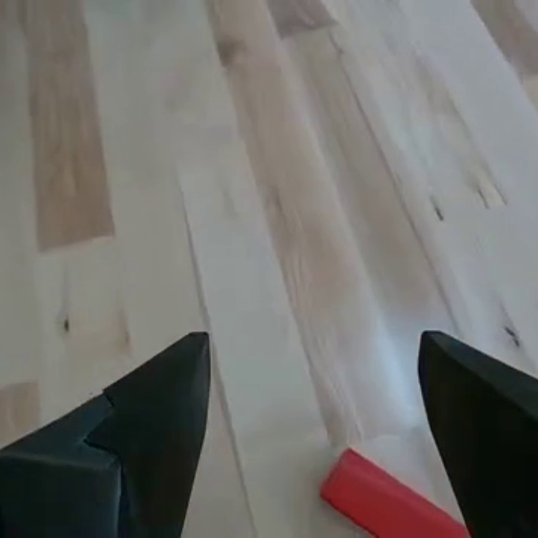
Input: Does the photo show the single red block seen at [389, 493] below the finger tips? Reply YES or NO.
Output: YES
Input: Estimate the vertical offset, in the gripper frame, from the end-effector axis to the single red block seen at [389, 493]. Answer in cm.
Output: down by 10.5
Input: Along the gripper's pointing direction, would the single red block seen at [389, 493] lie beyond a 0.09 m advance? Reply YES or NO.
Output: NO
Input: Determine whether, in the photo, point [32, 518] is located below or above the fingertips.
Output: below
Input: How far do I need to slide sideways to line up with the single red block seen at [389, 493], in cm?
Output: right by 4.2
